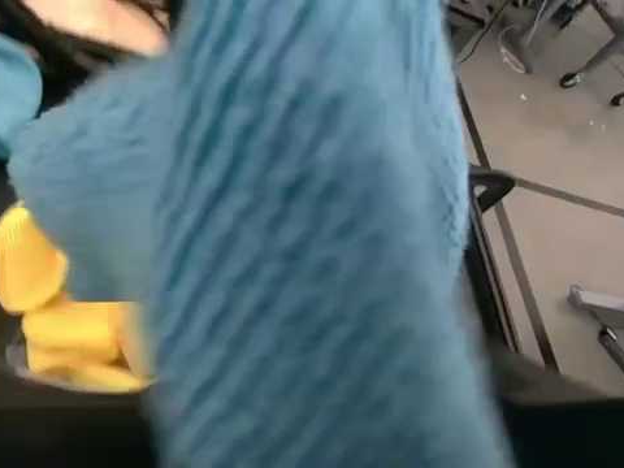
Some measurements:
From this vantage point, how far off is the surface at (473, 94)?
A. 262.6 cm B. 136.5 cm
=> A
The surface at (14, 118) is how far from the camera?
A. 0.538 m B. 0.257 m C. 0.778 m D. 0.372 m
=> D
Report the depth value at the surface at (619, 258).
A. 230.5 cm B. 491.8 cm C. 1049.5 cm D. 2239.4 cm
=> A
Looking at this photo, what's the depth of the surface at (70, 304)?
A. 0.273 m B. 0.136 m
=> A
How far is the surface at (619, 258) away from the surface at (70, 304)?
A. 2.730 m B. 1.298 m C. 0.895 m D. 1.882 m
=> A
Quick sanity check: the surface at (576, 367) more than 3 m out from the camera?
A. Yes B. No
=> B
